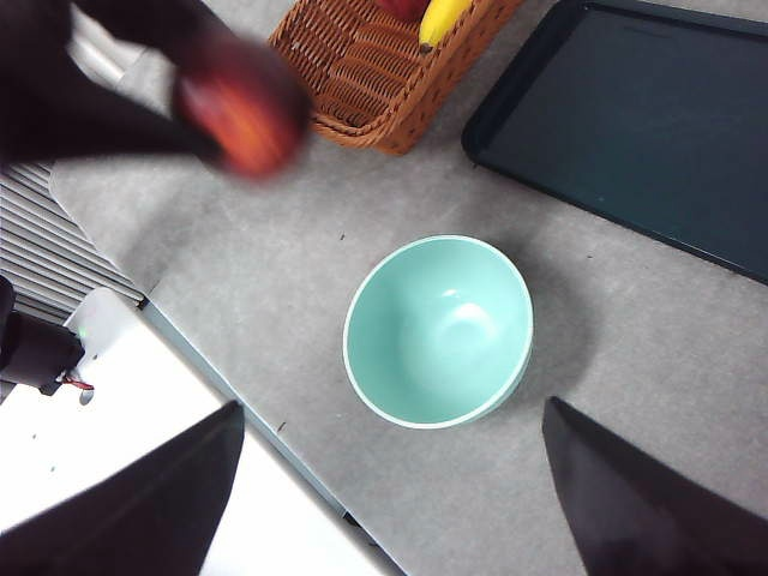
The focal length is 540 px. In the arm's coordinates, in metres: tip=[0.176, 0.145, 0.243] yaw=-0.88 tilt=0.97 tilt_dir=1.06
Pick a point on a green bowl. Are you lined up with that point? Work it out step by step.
Green bowl: pixel (438, 329)
Where the gripper would land, going straight down: (579, 518)
Offset right in the picture ≈ -0.073 m
Offset up in the picture ≈ 0.121 m
Picture right, in the arm's axes = (cos(yaw), sin(yaw)) = (cos(-0.88), sin(-0.88)) = (0.637, -0.771)
Picture up, in the arm's axes = (-sin(yaw), cos(yaw)) = (0.771, 0.637)
Move = offset right × picture right + offset up × picture up = -0.073 × (0.637, -0.771) + 0.121 × (0.771, 0.637) = (0.047, 0.133) m
Target = tip + move = (0.176, 0.145) + (0.047, 0.133) = (0.223, 0.278) m
Distance to move = √(0.047² + 0.133²) = 0.141 m
Lined up (within 0.02 m)? 0.141 ≥ 0.02, so no
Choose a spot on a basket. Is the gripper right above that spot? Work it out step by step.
Basket: pixel (379, 90)
Where the gripper would land, going straight down: (579, 518)
Offset right in the picture ≈ -0.112 m
Offset up in the picture ≈ 0.353 m
Picture right, in the arm's axes = (cos(yaw), sin(yaw)) = (cos(-0.88), sin(-0.88)) = (0.637, -0.771)
Picture up, in the arm's axes = (-sin(yaw), cos(yaw)) = (0.771, 0.637)
Move = offset right × picture right + offset up × picture up = -0.112 × (0.637, -0.771) + 0.353 × (0.771, 0.637) = (0.201, 0.311) m
Target = tip + move = (0.176, 0.145) + (0.201, 0.311) = (0.377, 0.456) m
Distance to move = √(0.201² + 0.311²) = 0.370 m
Lined up (within 0.02 m)? 0.370 ≥ 0.02, so no
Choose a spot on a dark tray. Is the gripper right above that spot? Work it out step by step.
Dark tray: pixel (628, 111)
Where the gripper would land, going straight down: (579, 518)
Offset right in the picture ≈ 0.075 m
Offset up in the picture ≈ 0.254 m
Picture right, in the arm's axes = (cos(yaw), sin(yaw)) = (cos(-0.88), sin(-0.88)) = (0.637, -0.771)
Picture up, in the arm's axes = (-sin(yaw), cos(yaw)) = (0.771, 0.637)
Move = offset right × picture right + offset up × picture up = 0.075 × (0.637, -0.771) + 0.254 × (0.771, 0.637) = (0.244, 0.104) m
Target = tip + move = (0.176, 0.145) + (0.244, 0.104) = (0.420, 0.249) m
Distance to move = √(0.244² + 0.104²) = 0.265 m
Lined up (within 0.02 m)? 0.265 ≥ 0.02, so no
